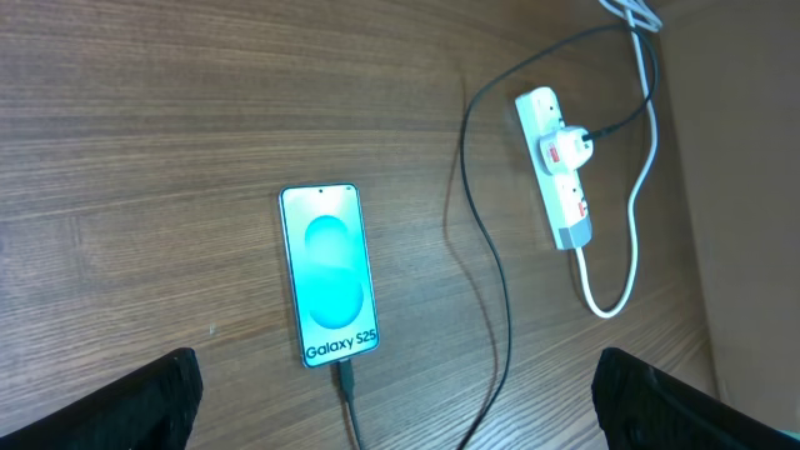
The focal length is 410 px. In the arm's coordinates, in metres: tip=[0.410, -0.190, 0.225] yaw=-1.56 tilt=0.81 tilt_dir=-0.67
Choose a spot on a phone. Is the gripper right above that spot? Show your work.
Phone: at (320, 208)
Where the gripper would land: (217, 311)
Offset right in the image: about 0.072 m
Offset up in the image: about 0.082 m
Image right, in the arm's axes = (cos(yaw), sin(yaw)) = (cos(-1.56), sin(-1.56)) = (0.011, -1.000)
Image up, in the arm's axes = (-sin(yaw), cos(yaw)) = (1.000, 0.011)
Move = offset right * image right + offset up * image up = 0.072 * (0.011, -1.000) + 0.082 * (1.000, 0.011) = (0.083, -0.071) m
Target = tip + move = (0.410, -0.190) + (0.083, -0.071) = (0.493, -0.261) m
Length of the move = sqrt(0.083^2 + (-0.071)^2) = 0.109 m
Lined up (within 0.02 m)? 0.109 >= 0.02, so no
